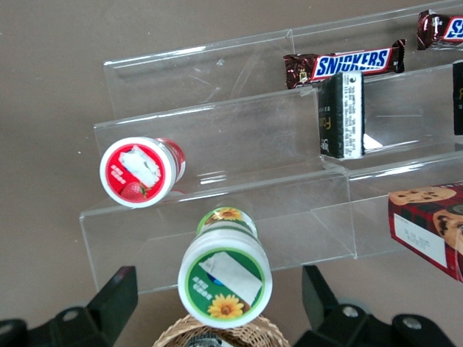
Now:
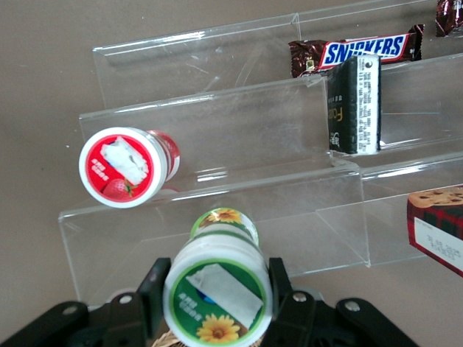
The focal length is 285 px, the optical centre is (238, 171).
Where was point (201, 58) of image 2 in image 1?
[203, 70]
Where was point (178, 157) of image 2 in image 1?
[183, 162]
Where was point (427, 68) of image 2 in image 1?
[409, 80]
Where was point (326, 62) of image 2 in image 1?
[318, 73]
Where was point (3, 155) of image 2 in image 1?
[19, 161]
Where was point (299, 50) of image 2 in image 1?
[293, 63]
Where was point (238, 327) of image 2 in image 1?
[242, 304]
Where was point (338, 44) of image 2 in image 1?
[328, 57]
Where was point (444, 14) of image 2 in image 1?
[424, 30]
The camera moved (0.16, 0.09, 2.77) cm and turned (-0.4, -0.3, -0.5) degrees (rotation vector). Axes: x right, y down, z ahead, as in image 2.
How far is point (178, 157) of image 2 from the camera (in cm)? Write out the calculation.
Same point in image 1: (183, 162)
Lens distortion: small
With the camera's turn undone = (183, 162) rotated by (0.4, 0.3, 0.5) degrees = (185, 160)
Shift in x = 185 − 178 = 7 px, too small to triangulate
Depth by eye ≈ 25.8 cm
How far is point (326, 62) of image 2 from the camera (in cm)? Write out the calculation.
Same point in image 1: (318, 73)
Lens distortion: small
With the camera's turn undone = (318, 73) rotated by (0.4, 0.3, 0.5) degrees = (321, 71)
Shift in y = 71 − 62 = 9 px, too small to triangulate
Depth by eye ≈ 30.2 cm
